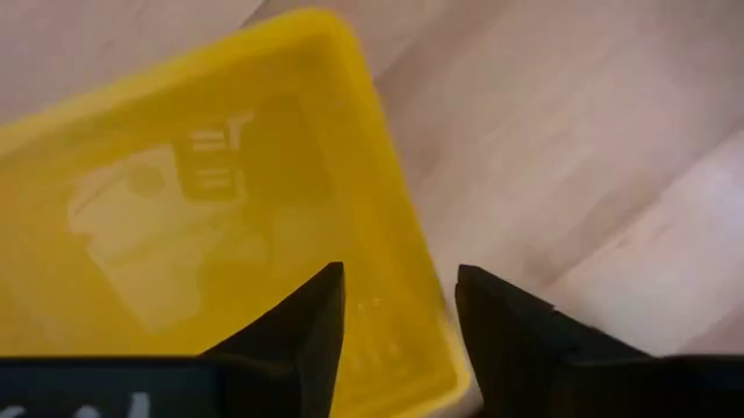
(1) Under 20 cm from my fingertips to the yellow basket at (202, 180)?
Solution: Yes
